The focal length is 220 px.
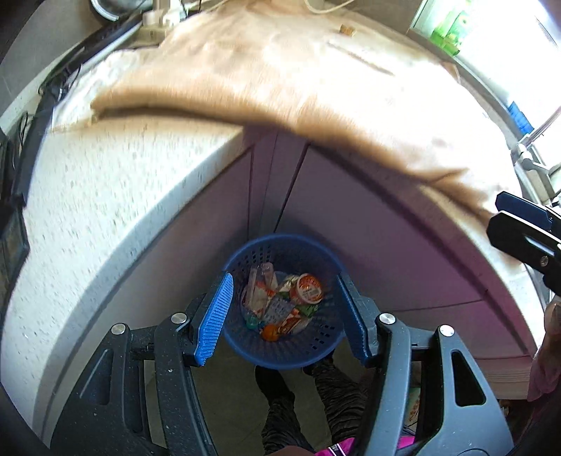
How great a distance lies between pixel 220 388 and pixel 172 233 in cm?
81.9

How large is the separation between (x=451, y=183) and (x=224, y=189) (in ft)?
0.812

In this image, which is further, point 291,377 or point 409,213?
point 291,377

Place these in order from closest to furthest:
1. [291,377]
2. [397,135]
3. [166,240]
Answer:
1. [397,135]
2. [166,240]
3. [291,377]

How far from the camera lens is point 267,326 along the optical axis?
50.2 centimetres

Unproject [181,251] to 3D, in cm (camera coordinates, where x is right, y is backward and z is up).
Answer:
(-12.4, -24.5, -3.6)

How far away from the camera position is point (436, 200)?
170mm

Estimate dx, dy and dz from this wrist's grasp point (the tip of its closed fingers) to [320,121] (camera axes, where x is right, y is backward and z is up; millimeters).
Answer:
(30, -23, 113)

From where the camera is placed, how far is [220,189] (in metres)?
0.239

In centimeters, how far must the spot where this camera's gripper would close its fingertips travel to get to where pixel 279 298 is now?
39.0

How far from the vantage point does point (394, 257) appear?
0.311 m

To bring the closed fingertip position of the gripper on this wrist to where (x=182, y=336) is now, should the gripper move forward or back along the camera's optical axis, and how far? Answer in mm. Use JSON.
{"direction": "back", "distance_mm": 65}

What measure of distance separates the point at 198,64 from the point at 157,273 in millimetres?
235

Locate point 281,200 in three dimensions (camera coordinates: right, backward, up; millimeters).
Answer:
(-2, -405, 41)

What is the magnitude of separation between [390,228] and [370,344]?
0.244 metres

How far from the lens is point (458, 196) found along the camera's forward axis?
6.46 inches

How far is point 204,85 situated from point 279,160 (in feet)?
0.605

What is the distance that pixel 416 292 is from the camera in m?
0.329

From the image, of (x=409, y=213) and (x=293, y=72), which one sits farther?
(x=409, y=213)

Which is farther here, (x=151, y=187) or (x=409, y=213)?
(x=409, y=213)

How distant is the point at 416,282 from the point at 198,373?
84.2cm

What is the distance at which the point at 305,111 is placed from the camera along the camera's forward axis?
15.3 cm

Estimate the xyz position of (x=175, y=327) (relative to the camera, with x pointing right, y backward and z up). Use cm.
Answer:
(-3.9, -6.7, -3.9)

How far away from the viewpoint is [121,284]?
158 mm

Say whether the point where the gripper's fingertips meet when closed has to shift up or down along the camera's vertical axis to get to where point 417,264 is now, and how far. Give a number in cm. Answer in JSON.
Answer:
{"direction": "down", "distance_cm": 3.0}

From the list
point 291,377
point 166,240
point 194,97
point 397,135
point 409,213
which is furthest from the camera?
point 291,377

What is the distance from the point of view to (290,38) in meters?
0.235
